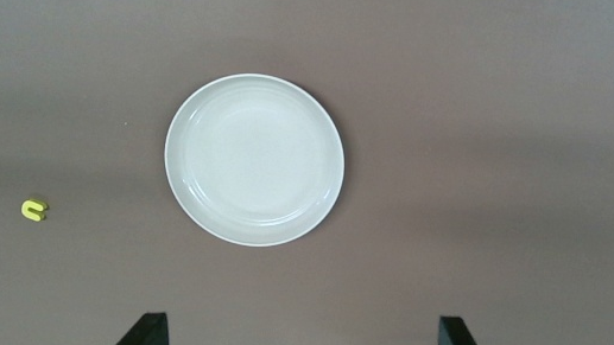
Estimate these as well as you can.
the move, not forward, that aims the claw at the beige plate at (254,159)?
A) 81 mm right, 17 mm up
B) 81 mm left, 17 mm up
B
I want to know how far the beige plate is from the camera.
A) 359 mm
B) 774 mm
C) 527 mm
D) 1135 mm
C
